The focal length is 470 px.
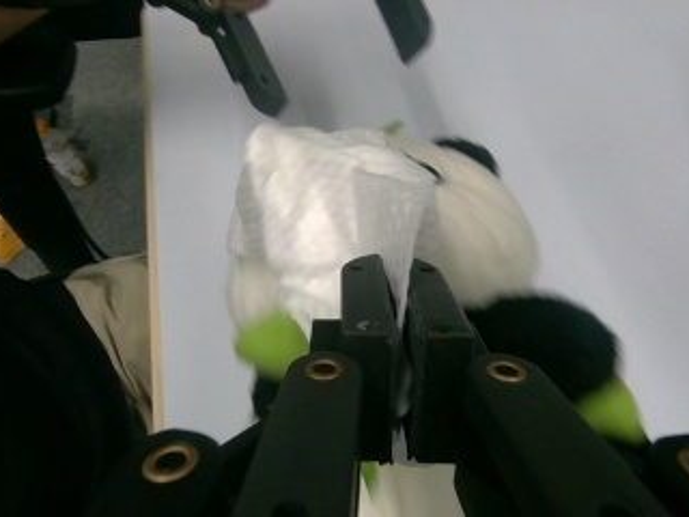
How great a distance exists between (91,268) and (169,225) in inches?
6.36

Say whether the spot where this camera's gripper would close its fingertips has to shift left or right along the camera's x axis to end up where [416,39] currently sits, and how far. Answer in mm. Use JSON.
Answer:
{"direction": "right", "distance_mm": 27}

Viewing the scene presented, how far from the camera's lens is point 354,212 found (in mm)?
116

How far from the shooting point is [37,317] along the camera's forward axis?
36.3cm

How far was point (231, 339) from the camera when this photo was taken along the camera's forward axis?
0.869 ft

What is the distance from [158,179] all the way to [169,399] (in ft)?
0.509

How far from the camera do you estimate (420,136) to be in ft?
1.083

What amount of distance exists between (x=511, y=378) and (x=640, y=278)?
24.7 cm

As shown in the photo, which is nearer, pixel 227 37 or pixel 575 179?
pixel 227 37

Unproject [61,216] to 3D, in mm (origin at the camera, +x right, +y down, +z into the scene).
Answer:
(-306, -45, 499)

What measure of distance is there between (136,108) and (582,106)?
1279 mm

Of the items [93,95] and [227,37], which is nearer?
[227,37]

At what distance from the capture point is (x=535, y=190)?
302 millimetres

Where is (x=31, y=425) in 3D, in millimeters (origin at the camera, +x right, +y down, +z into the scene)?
(-204, 109, 300)

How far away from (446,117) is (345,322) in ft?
0.956

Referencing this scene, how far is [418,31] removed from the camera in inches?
8.59

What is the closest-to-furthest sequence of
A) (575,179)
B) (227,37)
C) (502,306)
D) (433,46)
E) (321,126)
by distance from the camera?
(502,306) < (227,37) < (575,179) < (321,126) < (433,46)

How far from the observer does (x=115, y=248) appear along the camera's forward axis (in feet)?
3.601

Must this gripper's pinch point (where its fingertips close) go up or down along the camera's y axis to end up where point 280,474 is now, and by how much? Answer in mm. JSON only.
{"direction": "down", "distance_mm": 17}

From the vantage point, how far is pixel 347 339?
0.248 feet

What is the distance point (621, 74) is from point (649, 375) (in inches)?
9.04

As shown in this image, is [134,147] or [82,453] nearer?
[82,453]

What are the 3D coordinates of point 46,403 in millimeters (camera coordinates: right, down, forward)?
(-205, 100, 317)

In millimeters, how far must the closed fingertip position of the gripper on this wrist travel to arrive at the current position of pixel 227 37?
134

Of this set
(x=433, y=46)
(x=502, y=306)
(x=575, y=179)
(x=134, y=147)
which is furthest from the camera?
(x=134, y=147)

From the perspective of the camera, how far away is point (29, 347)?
1.102 feet

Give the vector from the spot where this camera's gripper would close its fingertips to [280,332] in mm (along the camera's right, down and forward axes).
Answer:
(-24, 13, 7)
